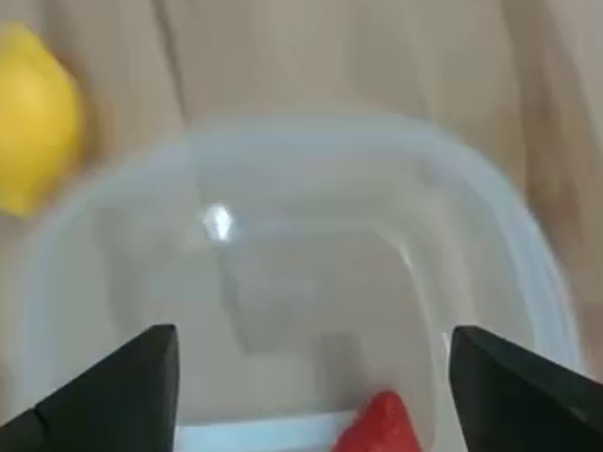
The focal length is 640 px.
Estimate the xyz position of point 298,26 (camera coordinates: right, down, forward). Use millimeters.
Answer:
(-1, -75, 243)

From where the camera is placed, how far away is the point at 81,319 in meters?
0.25

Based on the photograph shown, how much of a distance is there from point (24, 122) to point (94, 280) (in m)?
0.07

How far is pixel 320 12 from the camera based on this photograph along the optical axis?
0.24 meters

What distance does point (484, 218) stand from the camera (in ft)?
0.79

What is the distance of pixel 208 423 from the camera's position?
0.25 meters

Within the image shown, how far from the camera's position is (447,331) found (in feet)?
0.79

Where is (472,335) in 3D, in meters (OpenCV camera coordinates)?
(0.026, 0.017, 0.100)

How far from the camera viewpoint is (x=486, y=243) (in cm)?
24.0

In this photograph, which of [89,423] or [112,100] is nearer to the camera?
[89,423]

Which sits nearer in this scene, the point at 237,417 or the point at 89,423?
the point at 89,423

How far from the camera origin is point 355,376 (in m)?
0.24

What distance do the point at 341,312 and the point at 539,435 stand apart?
0.544 feet

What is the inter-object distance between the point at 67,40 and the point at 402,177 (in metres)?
0.14

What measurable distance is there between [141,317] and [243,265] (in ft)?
0.15

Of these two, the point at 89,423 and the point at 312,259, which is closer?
the point at 89,423

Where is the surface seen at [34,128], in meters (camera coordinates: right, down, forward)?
(-0.091, -0.033, 0.211)

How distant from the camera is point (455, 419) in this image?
0.795 ft

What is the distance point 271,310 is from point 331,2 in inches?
4.67

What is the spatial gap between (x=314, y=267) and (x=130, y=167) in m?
0.08

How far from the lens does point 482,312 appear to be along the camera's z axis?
241mm
